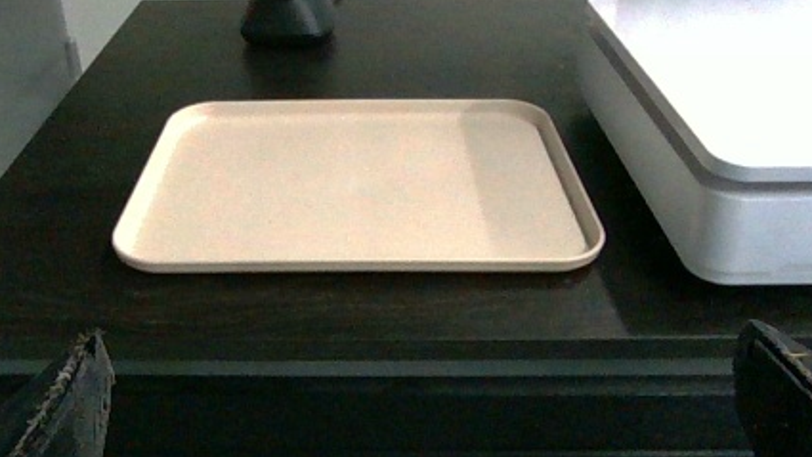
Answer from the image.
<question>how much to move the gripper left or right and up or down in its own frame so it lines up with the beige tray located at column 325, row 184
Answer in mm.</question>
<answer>Go 25mm to the left and 209mm down.</answer>
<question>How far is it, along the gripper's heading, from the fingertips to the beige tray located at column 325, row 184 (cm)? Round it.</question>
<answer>40cm.</answer>
